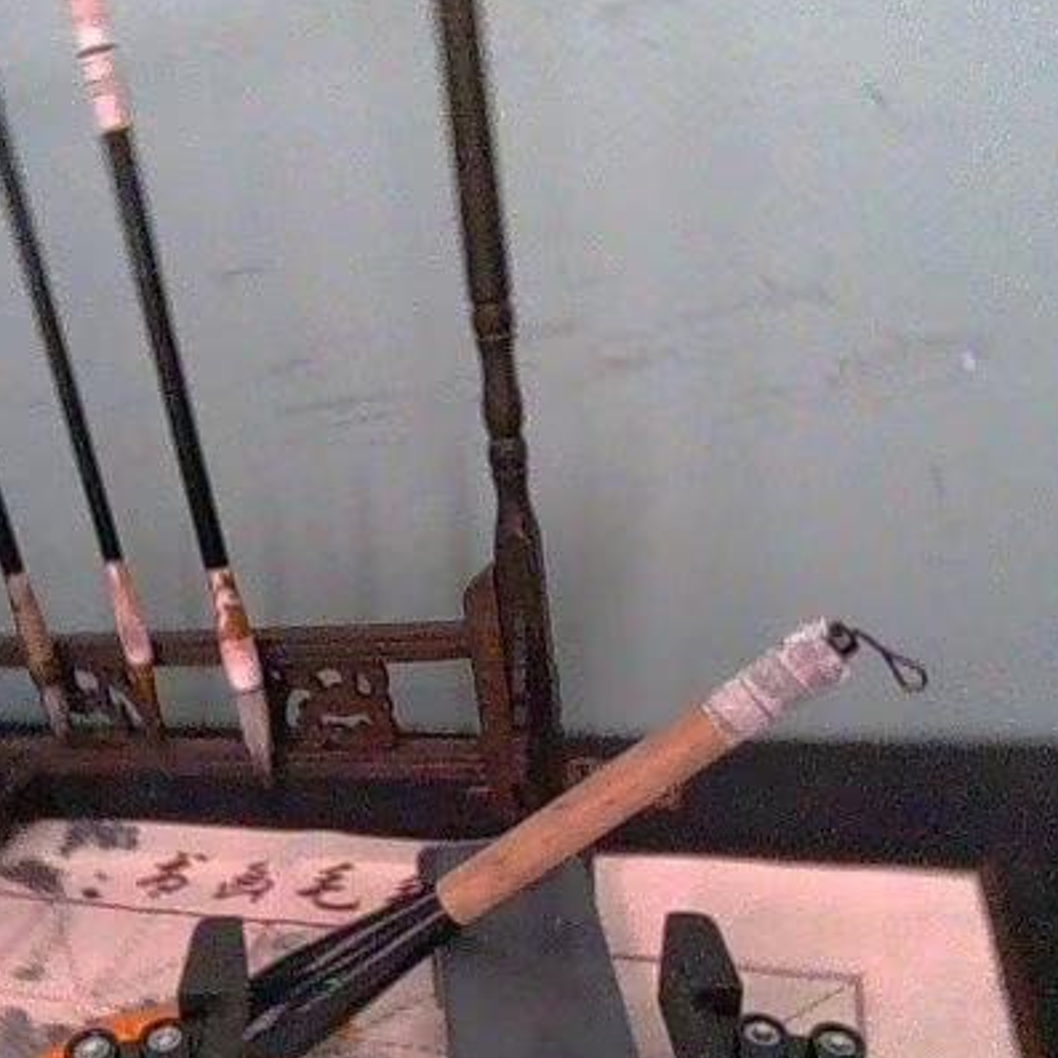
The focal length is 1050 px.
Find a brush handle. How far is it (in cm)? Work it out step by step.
Position in the image: (806, 662)
Edge pixels: (444, 903), (833, 646)
Apparent size = √((833 − 444)² + (903 − 646)²) = 466 px
True size ≈ 11.0 cm
Distance from the camera = focal length × true size / apparent size = 1050 × 11.0 / 466 = 24.8 cm
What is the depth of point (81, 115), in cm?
43.5
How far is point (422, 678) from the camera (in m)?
0.498
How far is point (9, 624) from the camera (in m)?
0.564
